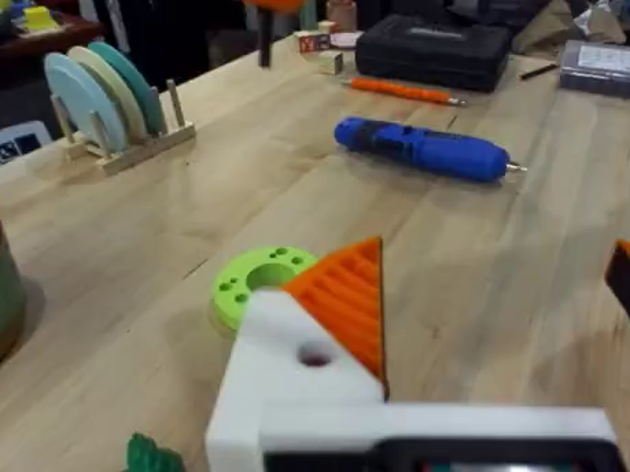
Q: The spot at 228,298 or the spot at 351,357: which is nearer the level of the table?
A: The spot at 228,298
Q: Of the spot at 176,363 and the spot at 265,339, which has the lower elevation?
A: The spot at 176,363
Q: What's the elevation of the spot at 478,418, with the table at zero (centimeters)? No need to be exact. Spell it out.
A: Twenty-one centimetres
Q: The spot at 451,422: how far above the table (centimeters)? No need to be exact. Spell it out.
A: Twenty-one centimetres
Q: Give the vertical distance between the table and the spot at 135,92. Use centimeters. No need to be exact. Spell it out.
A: Eight centimetres
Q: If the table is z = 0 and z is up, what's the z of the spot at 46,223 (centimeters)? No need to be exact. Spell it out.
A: Zero centimetres
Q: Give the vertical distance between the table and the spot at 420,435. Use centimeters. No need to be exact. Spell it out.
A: Twenty-one centimetres
